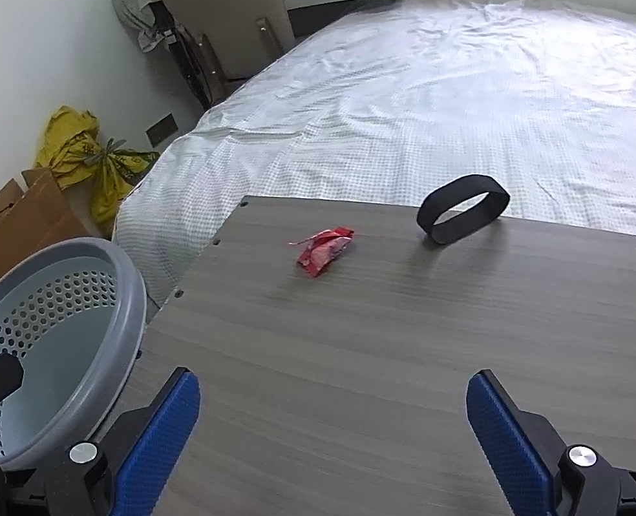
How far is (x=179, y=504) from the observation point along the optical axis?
0.178m

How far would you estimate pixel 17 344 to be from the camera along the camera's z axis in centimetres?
36.5

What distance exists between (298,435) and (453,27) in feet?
3.647

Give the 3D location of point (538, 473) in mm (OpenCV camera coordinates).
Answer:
(46, 45, 65)

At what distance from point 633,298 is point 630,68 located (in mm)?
799

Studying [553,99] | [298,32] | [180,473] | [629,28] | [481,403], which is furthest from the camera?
[298,32]

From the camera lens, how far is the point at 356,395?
0.203m

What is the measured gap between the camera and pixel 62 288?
15.28 inches

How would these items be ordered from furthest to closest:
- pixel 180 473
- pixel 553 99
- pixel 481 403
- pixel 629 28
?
pixel 629 28 > pixel 553 99 > pixel 180 473 > pixel 481 403

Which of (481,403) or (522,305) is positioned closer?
(481,403)

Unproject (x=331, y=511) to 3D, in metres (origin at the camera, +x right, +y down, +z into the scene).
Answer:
(0.005, 0.120, 0.161)

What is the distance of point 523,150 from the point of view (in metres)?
0.461

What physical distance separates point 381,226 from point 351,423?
0.491ft

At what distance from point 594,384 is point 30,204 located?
3.930 feet

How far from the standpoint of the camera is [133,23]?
4.126 feet

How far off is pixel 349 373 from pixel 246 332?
0.077m

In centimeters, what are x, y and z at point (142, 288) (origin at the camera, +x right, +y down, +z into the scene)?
(-14.5, 2.4, 30.4)

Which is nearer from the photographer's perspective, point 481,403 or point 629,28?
point 481,403

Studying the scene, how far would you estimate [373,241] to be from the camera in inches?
11.03

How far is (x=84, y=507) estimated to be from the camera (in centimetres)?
5.4

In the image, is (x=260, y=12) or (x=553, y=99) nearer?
(x=553, y=99)

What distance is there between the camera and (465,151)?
48.7 centimetres

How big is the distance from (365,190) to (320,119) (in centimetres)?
23.7
